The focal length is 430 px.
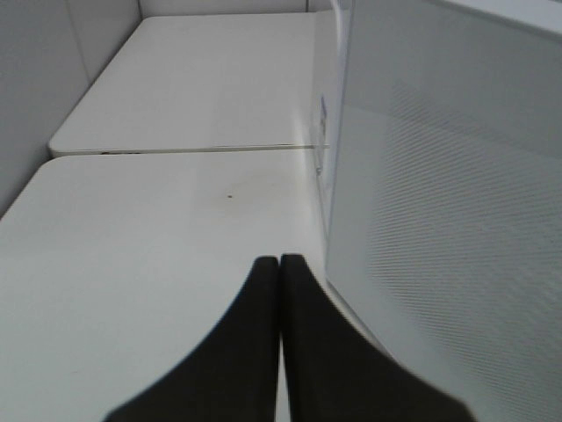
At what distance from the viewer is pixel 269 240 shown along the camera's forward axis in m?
0.434

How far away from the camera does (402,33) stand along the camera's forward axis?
223 mm

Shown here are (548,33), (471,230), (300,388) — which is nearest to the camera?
(300,388)

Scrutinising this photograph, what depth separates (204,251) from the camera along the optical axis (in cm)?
42.2

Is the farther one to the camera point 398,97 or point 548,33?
point 398,97

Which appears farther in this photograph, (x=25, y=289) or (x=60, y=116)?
(x=60, y=116)

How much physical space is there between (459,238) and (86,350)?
0.284 meters

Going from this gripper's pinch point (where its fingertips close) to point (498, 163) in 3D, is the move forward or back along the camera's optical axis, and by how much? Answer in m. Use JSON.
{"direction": "forward", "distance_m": 0.076}

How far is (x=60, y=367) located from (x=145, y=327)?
65 mm

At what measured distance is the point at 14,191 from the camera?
1.676ft

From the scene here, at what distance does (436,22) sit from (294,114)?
0.450m

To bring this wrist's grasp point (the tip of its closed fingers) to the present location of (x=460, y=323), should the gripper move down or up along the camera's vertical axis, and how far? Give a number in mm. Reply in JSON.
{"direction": "down", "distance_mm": 42}

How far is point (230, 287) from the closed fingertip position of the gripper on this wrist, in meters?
0.273

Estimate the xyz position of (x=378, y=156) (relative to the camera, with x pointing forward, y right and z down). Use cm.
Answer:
(27.0, 6.2, -2.2)

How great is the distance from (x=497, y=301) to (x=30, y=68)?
22.42 inches

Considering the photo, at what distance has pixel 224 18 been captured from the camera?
104.5cm

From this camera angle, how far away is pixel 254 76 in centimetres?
76.4

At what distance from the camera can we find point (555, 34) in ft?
0.517

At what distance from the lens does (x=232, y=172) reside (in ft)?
1.750

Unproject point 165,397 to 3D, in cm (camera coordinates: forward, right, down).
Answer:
(6.1, -1.6, 2.9)

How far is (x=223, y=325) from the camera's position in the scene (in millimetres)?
84

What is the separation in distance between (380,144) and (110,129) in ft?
1.538

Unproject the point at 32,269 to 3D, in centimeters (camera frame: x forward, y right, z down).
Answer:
(40.9, -23.0, 7.2)

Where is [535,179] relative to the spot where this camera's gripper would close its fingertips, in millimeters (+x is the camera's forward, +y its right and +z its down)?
(63, 107, -37)

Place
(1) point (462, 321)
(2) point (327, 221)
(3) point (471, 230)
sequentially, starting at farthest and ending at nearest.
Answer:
(2) point (327, 221), (1) point (462, 321), (3) point (471, 230)

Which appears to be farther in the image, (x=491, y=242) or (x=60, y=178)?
(x=60, y=178)

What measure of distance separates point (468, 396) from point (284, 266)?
213 mm
